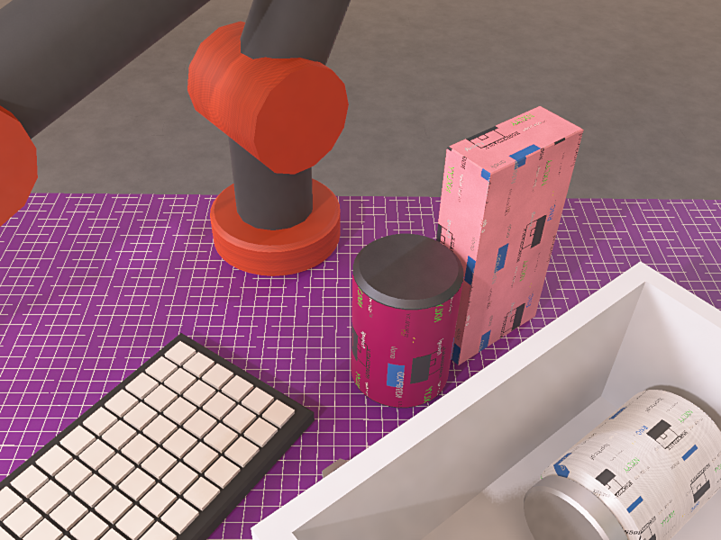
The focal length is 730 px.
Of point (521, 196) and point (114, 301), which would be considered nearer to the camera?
point (521, 196)

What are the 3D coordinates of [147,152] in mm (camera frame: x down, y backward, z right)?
(-338, -2101, -612)

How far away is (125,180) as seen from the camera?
1998mm

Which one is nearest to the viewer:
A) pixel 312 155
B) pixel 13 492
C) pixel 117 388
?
pixel 13 492

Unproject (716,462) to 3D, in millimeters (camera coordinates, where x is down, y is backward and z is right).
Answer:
(114, -432, 210)

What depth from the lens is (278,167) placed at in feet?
1.842

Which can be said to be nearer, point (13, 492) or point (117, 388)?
point (13, 492)

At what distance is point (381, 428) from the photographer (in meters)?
0.520

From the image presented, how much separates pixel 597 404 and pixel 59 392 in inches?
15.59

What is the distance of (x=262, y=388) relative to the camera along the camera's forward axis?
52.7 cm

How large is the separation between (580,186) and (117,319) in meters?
1.659

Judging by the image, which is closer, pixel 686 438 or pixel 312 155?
pixel 686 438

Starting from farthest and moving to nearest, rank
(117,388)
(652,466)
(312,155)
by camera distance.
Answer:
(312,155) > (117,388) > (652,466)

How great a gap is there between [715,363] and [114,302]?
0.452 m

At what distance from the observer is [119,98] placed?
232.5 cm

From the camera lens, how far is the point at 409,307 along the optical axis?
1.511 feet

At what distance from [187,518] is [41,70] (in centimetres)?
28.1

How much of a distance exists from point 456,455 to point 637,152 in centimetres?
195.0

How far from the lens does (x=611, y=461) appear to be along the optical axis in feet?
1.366

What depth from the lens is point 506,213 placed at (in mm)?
483

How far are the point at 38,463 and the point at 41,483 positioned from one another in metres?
0.016

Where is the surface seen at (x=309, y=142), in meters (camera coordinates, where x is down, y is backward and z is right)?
(-0.099, -0.569, -0.040)

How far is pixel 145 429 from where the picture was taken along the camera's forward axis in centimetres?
49.5
